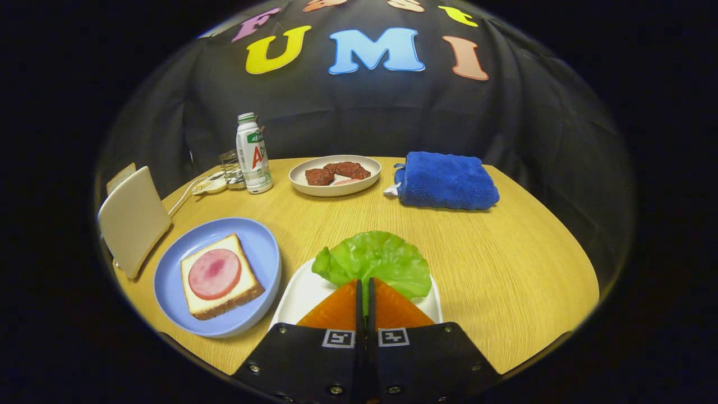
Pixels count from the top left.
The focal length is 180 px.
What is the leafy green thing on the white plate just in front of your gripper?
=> A lettuce leaf
I want the one farther from the camera, the white tray at column 300, row 297 or the blue plate at column 263, row 247.
=> The blue plate
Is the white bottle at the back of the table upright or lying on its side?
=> The white bottle is standing upright.
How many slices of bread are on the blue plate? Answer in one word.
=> One
